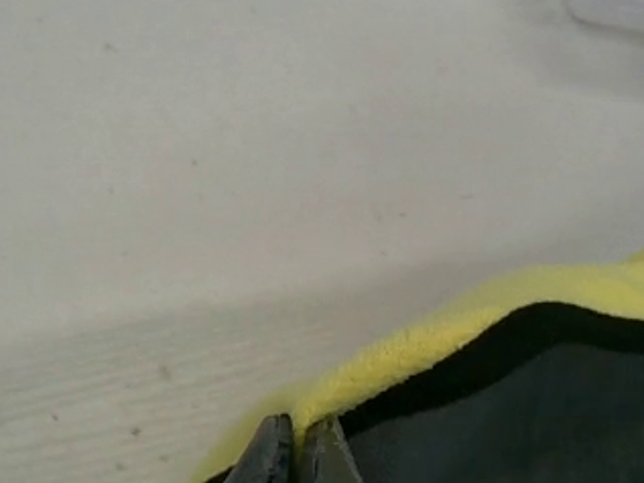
How far is the yellow towel at pixel x=602, y=285 located from the surface at x=490, y=240 (cm)? Answer in JSON.

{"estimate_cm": 24.6}

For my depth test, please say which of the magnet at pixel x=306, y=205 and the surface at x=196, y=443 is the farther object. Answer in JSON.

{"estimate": null}

